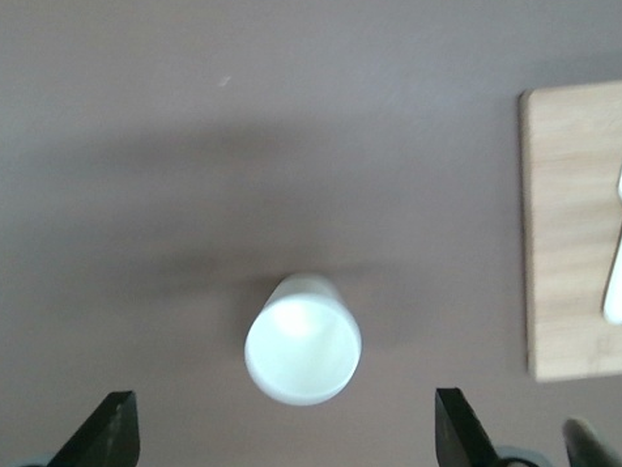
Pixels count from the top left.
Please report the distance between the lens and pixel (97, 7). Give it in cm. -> 37.0 centimeters.
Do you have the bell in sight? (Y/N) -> N.
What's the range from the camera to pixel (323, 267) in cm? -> 41.6 centimeters.
